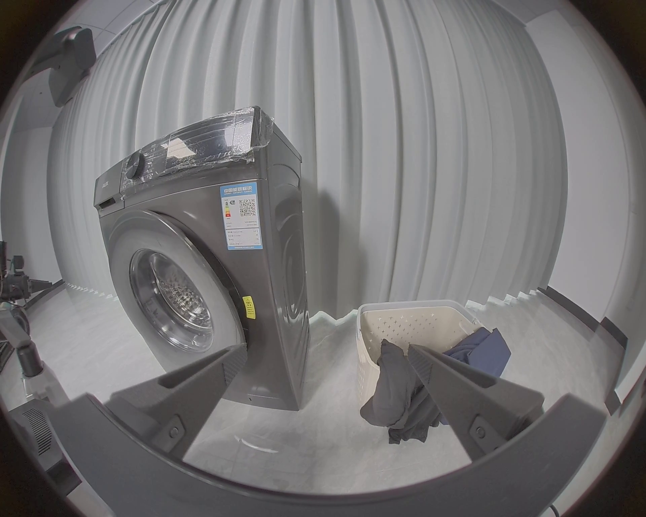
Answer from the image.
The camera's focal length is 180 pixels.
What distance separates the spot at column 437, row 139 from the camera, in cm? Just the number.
68.7
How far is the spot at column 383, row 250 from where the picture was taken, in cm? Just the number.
82.8
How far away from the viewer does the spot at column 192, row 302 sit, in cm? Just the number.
42.5
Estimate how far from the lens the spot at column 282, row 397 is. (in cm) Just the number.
44.8
